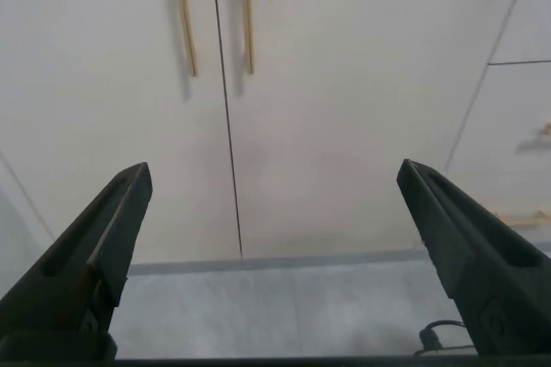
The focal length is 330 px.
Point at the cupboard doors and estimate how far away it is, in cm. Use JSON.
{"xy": [336, 92], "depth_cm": 52.5}
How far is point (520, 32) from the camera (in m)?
0.485
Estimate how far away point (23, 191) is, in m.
0.605
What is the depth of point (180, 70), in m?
0.486
